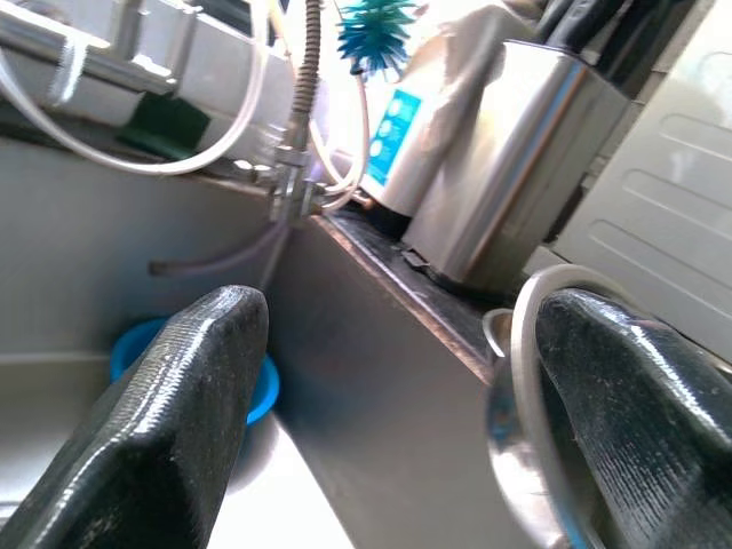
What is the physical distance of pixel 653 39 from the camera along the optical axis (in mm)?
408

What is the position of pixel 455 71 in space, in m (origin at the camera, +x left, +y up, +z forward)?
(-0.087, 0.204, 0.461)

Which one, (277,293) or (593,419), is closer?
(593,419)

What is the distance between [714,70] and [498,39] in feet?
1.139

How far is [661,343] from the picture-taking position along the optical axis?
6.9 centimetres

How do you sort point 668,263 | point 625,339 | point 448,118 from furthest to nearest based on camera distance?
point 668,263
point 448,118
point 625,339

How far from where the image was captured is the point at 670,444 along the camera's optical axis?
6.1cm

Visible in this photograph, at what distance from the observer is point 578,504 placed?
112 millimetres

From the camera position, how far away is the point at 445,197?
46.6 centimetres

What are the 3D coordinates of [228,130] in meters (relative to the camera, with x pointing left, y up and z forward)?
(0.152, 0.150, 0.485)

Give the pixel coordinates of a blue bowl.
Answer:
(262,389)

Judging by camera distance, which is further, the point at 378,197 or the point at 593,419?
the point at 378,197

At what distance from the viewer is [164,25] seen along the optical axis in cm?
39.3

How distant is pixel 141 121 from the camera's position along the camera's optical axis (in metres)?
0.430

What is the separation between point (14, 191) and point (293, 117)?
9.52 inches

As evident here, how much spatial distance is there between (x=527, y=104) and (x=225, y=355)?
1.328 ft

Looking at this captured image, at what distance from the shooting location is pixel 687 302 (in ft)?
1.924

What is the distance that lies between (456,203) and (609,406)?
0.388m
